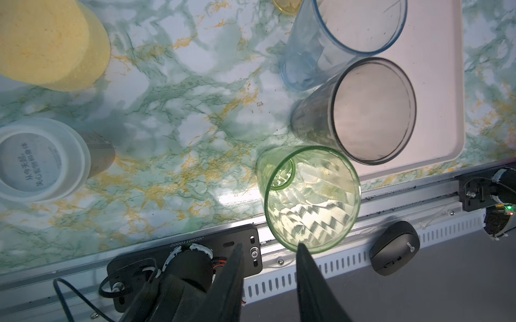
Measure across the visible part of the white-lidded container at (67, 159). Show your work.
Actual span ≈ 6.6 cm
Edges: (57, 121), (57, 199)
Span in the image = 199 - 121 = 78 px
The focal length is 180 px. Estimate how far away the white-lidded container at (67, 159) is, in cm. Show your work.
Distance = focal length · actual span / span in the image = 180 · 6.6 / 78 = 15.2 cm
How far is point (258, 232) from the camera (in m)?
0.281
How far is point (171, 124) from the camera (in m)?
0.246
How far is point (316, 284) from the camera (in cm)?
6.4
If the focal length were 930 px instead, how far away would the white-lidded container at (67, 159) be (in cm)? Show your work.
Distance = focal length · actual span / span in the image = 930 · 6.6 / 78 = 78.7 cm
